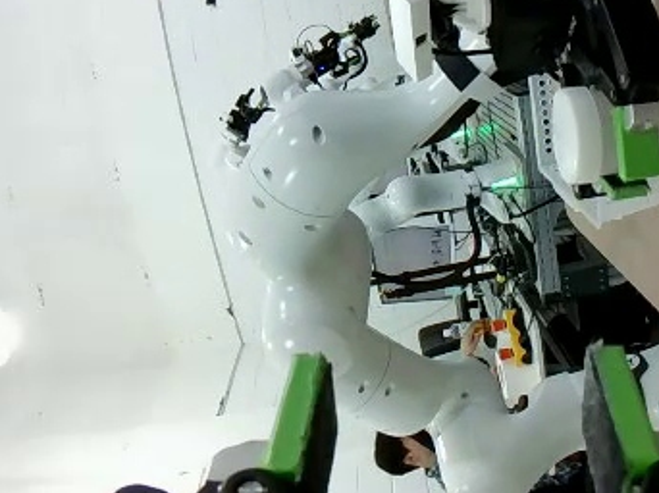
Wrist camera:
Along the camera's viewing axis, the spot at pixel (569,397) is 2.8 feet out.
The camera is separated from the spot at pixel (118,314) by 15.3 feet.
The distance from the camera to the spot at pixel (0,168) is 13.7 feet.
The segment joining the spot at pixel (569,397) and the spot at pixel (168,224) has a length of 12.5 feet.
